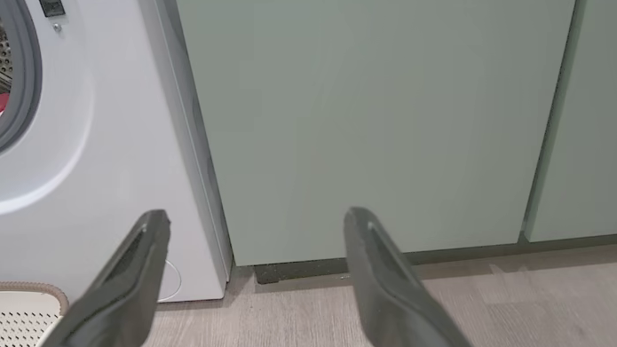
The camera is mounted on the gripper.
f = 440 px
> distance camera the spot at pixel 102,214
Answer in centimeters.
I'd estimate 57.9 cm.
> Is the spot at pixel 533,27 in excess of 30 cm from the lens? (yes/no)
Yes.
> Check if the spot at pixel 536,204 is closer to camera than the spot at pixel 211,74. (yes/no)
No.
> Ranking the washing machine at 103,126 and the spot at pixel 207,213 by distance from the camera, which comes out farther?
That's the spot at pixel 207,213.
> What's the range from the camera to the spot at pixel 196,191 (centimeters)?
57.9 cm, roughly.
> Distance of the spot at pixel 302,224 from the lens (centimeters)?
About 63.1 cm.
